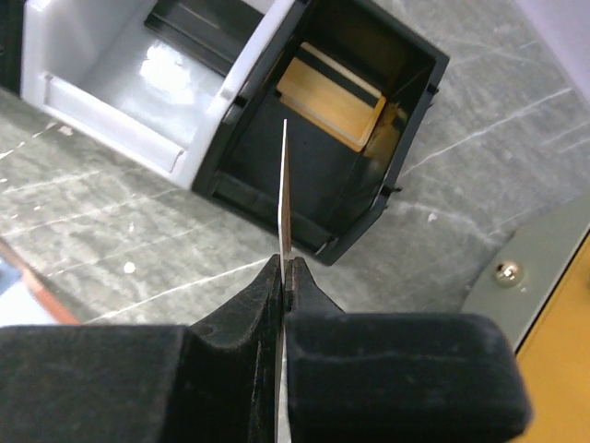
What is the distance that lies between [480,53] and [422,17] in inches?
3.00

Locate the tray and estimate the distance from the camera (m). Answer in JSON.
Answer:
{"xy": [416, 102], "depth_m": 0.266}

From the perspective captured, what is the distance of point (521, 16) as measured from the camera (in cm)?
40.9

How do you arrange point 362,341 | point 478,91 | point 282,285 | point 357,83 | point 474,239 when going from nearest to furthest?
point 362,341, point 282,285, point 357,83, point 474,239, point 478,91

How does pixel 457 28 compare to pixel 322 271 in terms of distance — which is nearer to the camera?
pixel 322 271

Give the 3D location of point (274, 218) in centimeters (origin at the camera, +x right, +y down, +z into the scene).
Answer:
(-2.0, 0.0, 26.7)

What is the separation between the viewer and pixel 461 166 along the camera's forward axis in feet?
1.188

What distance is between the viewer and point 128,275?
0.267 metres

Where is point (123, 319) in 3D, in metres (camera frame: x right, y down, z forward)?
(-0.131, 0.074, 0.263)

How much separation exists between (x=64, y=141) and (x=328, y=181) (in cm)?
20.8

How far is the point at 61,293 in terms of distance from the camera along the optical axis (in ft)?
0.833

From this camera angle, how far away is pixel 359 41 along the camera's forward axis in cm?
29.8

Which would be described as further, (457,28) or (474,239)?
(457,28)

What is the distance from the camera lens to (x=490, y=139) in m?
0.377

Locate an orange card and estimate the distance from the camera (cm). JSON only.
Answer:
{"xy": [330, 95], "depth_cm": 32.3}

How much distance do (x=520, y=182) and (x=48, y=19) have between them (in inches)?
16.62

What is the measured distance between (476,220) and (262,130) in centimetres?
22.7

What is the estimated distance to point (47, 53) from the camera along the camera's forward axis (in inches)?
8.58

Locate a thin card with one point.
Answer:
(284, 189)

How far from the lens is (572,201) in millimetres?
309
